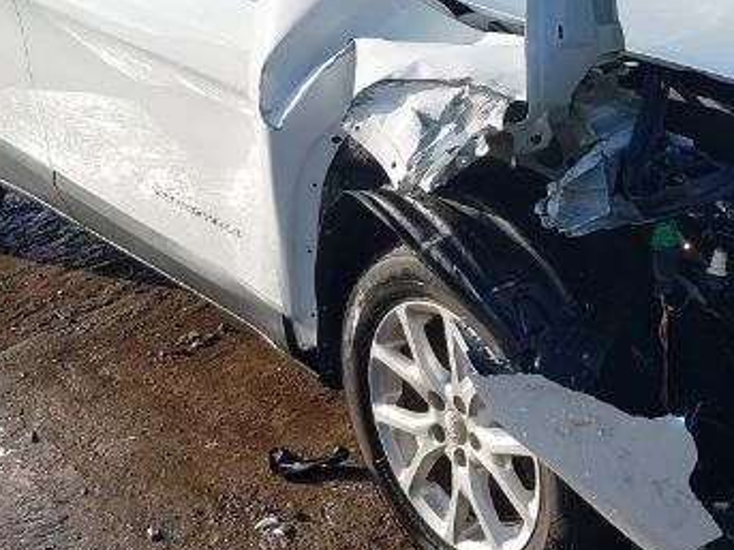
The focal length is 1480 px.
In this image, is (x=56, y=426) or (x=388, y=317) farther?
(x=56, y=426)

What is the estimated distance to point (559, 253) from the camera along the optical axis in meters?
2.71

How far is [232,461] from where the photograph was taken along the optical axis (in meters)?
3.92

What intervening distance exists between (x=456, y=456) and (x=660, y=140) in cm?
85

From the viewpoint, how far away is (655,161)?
8.64 ft

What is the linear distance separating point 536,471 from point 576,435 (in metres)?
0.32

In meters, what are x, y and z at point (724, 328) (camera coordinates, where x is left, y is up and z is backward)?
(-0.63, -0.10, -2.58)

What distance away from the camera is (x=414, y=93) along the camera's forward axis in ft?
9.54

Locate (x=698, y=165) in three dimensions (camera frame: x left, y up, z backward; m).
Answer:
(-0.61, 0.20, -2.66)

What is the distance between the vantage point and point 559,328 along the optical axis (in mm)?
2622

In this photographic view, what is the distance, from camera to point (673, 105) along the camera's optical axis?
278 centimetres

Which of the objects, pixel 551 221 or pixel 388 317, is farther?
pixel 388 317

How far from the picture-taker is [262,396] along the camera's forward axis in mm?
4232

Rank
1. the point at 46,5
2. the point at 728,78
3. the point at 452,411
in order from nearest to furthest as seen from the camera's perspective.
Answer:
the point at 728,78, the point at 452,411, the point at 46,5

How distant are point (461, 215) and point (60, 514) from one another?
1519 millimetres

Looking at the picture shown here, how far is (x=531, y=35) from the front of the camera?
2622mm

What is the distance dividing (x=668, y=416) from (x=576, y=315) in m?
0.25

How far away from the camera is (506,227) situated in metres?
2.76

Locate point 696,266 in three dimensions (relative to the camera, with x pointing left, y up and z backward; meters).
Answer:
(-0.59, 0.01, -2.59)

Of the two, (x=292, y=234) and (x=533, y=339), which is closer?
(x=533, y=339)

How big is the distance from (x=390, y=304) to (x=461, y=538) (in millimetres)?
524

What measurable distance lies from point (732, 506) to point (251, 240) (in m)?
1.40

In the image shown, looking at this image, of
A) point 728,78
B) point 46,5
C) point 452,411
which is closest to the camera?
point 728,78
